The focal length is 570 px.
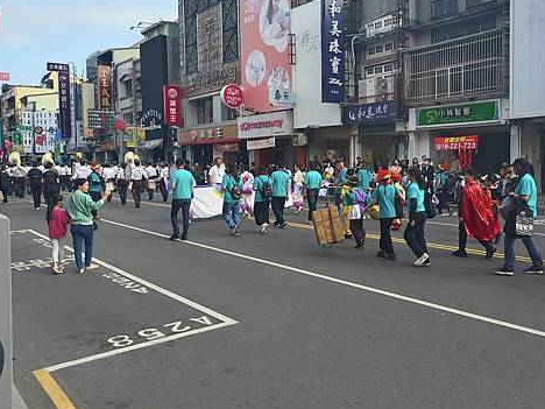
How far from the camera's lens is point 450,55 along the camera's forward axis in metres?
23.6

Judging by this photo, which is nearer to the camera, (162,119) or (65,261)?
(65,261)

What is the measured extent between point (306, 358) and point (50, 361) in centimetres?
239

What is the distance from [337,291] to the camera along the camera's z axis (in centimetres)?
776

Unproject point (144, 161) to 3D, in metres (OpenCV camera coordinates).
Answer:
(-11.06, -3.75, 49.96)

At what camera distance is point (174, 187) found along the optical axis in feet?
41.2

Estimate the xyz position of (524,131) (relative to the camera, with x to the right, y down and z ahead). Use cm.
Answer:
(966, -281, 2165)

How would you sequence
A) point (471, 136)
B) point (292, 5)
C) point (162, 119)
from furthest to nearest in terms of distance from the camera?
point (162, 119) → point (292, 5) → point (471, 136)

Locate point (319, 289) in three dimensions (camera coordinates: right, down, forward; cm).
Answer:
(65, 117, 792)

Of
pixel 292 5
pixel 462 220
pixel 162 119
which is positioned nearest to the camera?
pixel 462 220

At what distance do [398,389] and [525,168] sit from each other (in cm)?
560

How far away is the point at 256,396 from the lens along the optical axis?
4509 millimetres

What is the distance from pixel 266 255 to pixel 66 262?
11.8 ft

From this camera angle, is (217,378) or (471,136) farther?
(471,136)

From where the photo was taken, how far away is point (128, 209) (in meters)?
20.7

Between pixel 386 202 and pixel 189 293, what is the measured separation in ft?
13.4

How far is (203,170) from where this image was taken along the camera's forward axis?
3775 centimetres

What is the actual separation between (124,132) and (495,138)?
1121 inches

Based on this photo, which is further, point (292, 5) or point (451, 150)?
point (292, 5)

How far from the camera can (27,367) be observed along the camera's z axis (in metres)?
5.33

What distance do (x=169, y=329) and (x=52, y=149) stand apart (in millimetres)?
76377

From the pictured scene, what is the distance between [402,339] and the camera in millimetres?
5713

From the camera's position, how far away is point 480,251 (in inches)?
427
